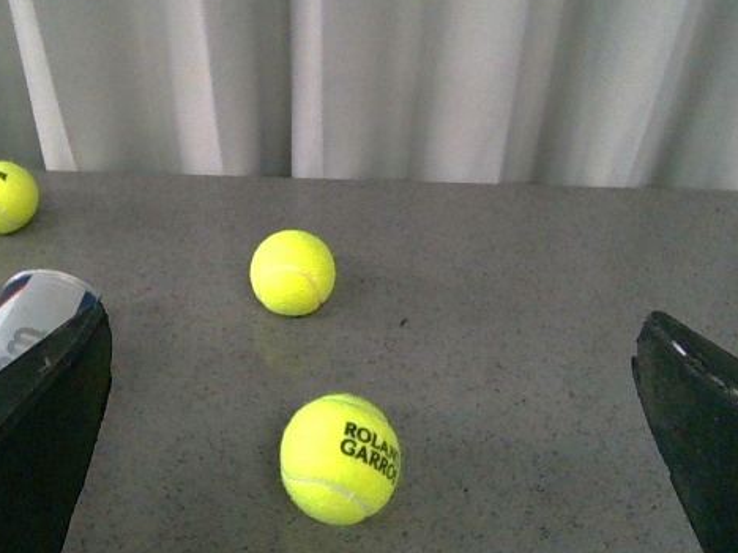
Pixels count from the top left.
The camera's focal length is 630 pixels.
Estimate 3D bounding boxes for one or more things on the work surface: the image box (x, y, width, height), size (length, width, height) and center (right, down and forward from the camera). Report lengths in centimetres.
yellow tennis ball: [281, 394, 121, 131], [5.7, 5.4, 6.9], [-1.7, 11.0, 36.5] cm

